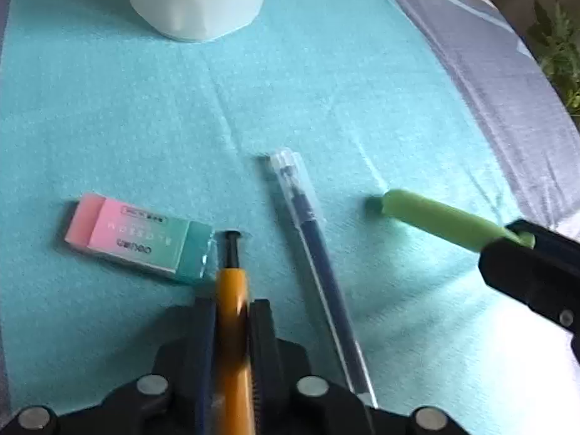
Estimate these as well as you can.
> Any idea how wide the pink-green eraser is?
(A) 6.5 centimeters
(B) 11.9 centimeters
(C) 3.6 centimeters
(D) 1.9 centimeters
D
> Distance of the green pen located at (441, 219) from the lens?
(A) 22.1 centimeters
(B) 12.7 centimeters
B
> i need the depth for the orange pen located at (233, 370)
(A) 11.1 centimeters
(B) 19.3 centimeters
A
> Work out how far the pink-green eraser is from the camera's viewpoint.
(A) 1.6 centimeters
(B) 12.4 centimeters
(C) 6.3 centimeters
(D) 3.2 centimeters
B
